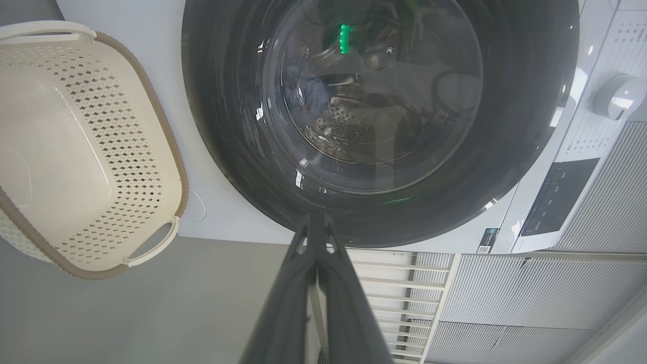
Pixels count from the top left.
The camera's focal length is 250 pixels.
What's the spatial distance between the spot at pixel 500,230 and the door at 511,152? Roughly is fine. 163 millimetres
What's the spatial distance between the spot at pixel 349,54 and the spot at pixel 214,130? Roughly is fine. 216 millimetres
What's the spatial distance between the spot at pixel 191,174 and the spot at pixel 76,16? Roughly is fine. 288 millimetres
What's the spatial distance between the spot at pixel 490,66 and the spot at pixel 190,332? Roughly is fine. 801 millimetres
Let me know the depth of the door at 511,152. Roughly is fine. 307 millimetres
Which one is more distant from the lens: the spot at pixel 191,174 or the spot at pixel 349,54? The spot at pixel 191,174
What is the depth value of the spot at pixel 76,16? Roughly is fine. 336 millimetres
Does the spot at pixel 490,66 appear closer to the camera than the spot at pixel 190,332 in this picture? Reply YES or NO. YES
